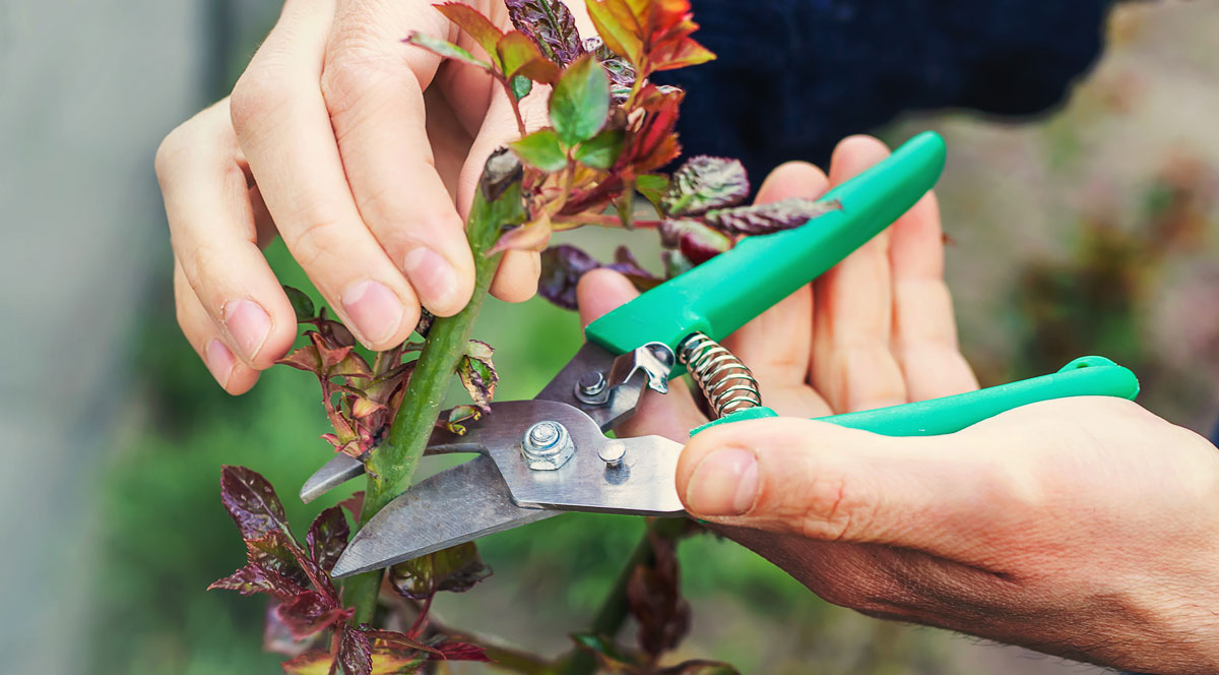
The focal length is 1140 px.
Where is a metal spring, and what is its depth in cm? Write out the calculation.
Pixel: (719, 375)
Edge pixels: (685, 339), (750, 407)
Size in the image = √((750 − 685)² + (407 − 339)²) = 94 px
Actual size ≈ 2.4 cm
Distance from the camera = focal length × actual size ÷ size in the image = 1140 × 2.4 ÷ 94 = 29.1 cm
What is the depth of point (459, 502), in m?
0.27
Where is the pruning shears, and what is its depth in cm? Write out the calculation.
Pixel: (654, 352)
Edge pixels: (301, 498), (1099, 358)
Size in the image = √((1099 − 301)² + (498 − 358)²) = 810 px
Actual size ≈ 20.3 cm
Distance from the camera = focal length × actual size ÷ size in the image = 1140 × 20.3 ÷ 810 = 28.6 cm
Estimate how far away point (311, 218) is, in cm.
26.2
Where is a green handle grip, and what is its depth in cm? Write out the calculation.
Pixel: (975, 401)
Edge pixels: (690, 433), (1136, 378)
Size in the image = √((1136 − 690)² + (433 − 378)²) = 449 px
Actual size ≈ 11.2 cm
Distance from the camera = focal length × actual size ÷ size in the image = 1140 × 11.2 ÷ 449 = 28.4 cm
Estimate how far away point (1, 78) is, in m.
0.35
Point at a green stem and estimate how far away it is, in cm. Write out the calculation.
Pixel: (435, 364)
Edge pixels: (355, 620), (512, 156)
Size in the image = √((512 − 355)² + (620 − 156)²) = 490 px
Actual size ≈ 10.5 cm
Distance from the camera = focal length × actual size ÷ size in the image = 1140 × 10.5 ÷ 490 = 24.4 cm
